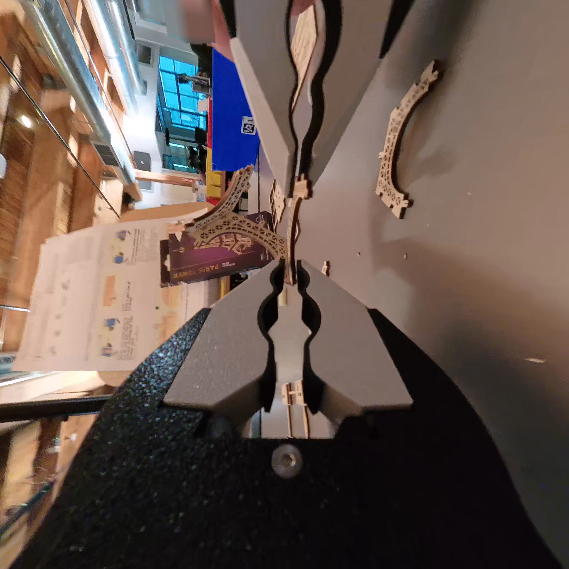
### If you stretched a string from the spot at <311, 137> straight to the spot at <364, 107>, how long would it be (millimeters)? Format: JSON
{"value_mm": 84}

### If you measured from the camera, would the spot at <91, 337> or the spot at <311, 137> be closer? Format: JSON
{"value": "spot at <311, 137>"}

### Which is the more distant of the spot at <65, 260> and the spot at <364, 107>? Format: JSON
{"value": "spot at <65, 260>"}

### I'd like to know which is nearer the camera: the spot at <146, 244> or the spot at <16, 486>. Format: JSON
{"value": "spot at <146, 244>"}

